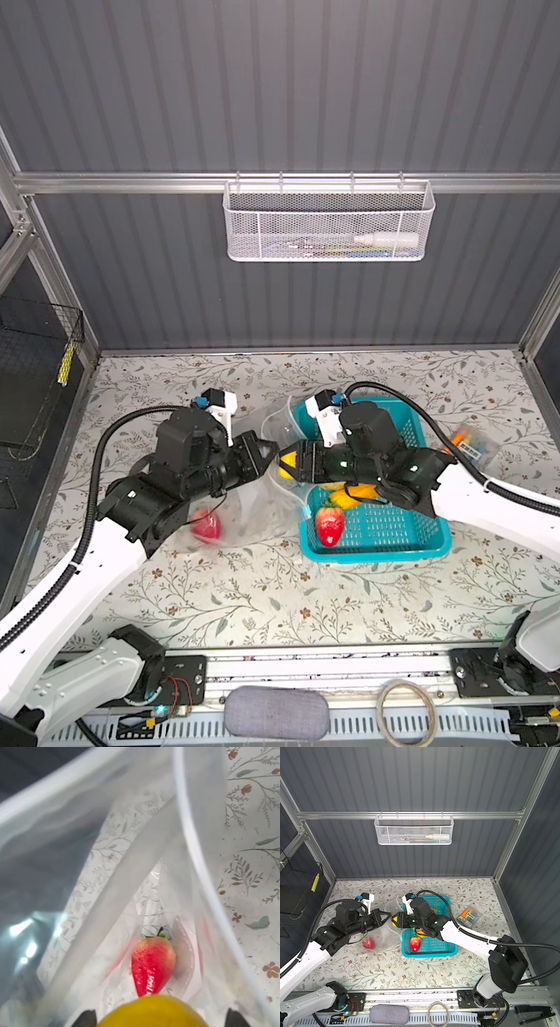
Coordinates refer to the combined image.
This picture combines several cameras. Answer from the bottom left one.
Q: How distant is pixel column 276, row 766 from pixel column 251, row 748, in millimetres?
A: 59 mm
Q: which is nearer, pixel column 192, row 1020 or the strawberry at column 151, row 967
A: pixel column 192, row 1020
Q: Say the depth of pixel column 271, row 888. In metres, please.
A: 0.271 m
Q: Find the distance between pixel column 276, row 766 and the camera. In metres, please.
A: 0.310 m
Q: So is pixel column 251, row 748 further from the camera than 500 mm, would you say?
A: no
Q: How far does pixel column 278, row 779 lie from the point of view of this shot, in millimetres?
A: 303 mm
